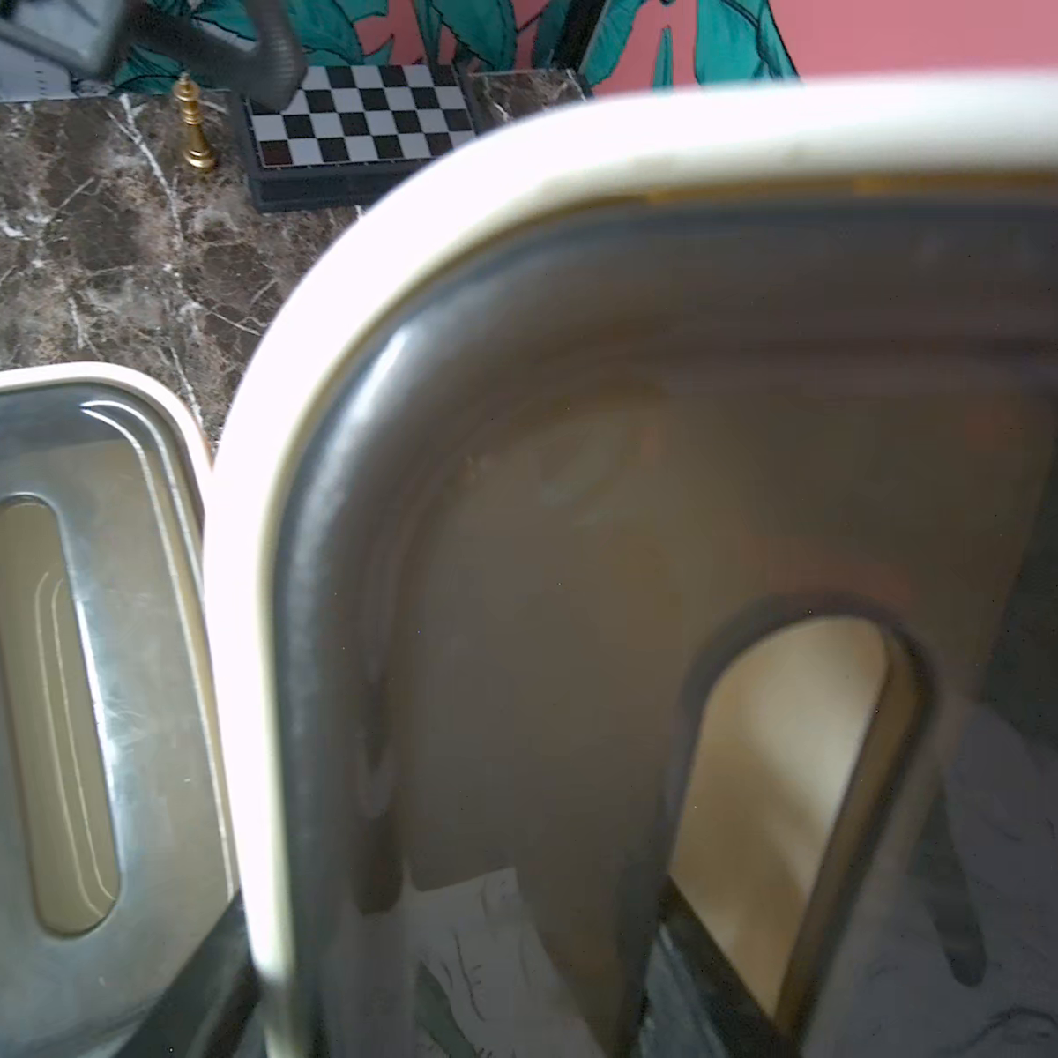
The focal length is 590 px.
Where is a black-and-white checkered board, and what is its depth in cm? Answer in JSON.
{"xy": [361, 115], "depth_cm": 59.6}
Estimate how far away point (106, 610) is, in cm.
18.4
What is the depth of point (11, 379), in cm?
19.1
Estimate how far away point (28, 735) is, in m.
0.173
